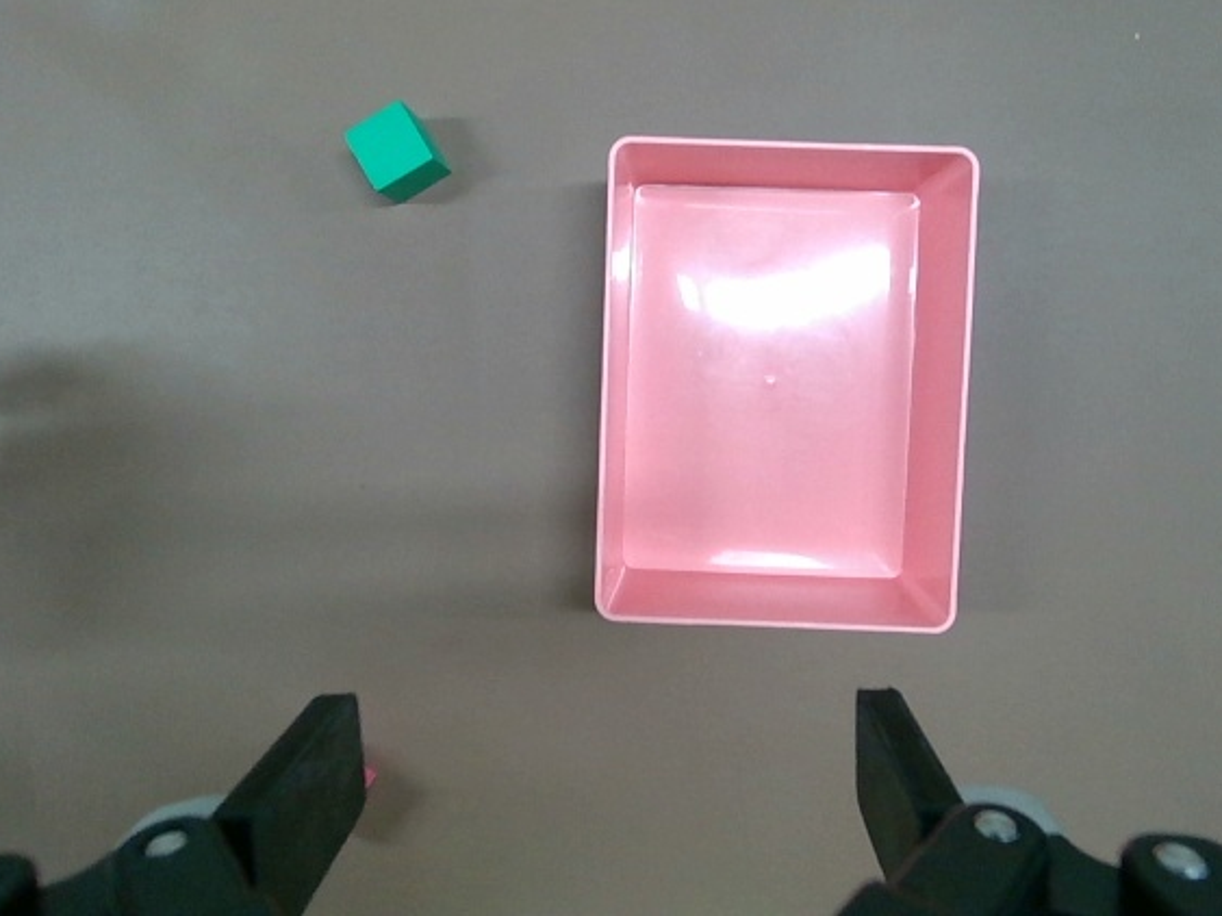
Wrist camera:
Would panning the wrist camera slightly right bring the green cube at (391, 146) nearer the image centre?
Answer: no
Suppose the green cube at (391, 146) gets nudged to the left in the picture; would it end up more centred?
Answer: no
